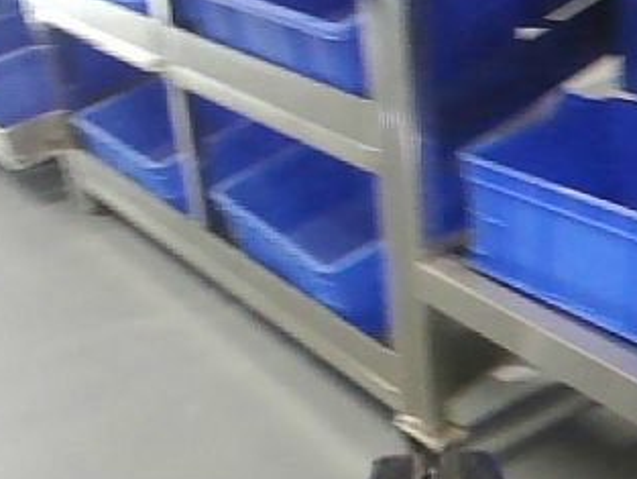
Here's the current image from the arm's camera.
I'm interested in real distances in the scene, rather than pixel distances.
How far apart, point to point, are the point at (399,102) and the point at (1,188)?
approx. 1.8 metres
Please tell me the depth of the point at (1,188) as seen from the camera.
approx. 2.9 metres
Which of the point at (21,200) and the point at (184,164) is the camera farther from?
the point at (21,200)
